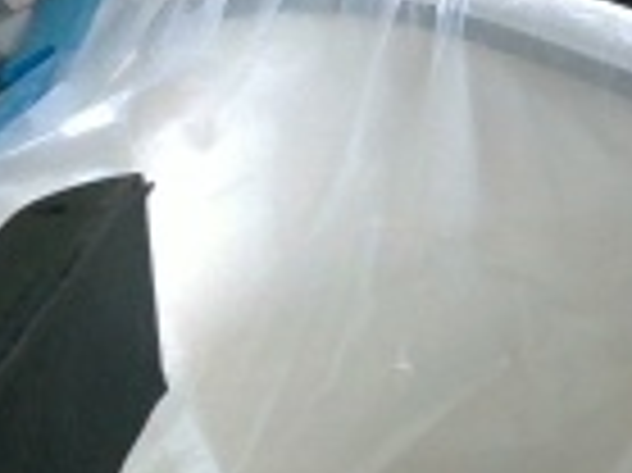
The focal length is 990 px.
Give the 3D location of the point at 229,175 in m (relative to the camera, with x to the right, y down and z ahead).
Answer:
(-0.023, -0.017, 0.274)

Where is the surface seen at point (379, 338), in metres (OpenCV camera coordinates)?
(0.019, 0.030, 0.292)

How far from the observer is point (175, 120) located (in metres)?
0.26

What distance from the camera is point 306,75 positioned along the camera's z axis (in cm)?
25.8

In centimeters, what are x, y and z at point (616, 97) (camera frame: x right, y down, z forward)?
(6.7, -3.1, 21.2)

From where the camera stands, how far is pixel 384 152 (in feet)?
0.86

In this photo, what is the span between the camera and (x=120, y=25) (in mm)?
223

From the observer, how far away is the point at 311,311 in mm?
291

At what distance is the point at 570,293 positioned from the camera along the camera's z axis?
0.26 meters

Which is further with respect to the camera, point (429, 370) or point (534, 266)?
point (429, 370)

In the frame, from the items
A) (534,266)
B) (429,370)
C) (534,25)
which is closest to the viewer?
(534,25)

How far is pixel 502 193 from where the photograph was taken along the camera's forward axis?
25.4cm

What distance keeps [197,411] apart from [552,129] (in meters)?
0.14

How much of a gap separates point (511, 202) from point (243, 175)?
74mm

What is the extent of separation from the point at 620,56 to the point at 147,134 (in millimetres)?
113

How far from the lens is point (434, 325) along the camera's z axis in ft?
0.94

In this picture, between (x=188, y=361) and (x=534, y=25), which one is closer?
(x=534, y=25)

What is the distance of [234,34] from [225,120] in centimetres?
2.7

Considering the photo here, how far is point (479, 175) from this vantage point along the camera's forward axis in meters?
0.26

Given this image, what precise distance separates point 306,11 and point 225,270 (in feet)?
0.26

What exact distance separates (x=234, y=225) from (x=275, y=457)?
76 mm

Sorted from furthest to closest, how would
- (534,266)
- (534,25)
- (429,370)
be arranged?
(429,370) → (534,266) → (534,25)
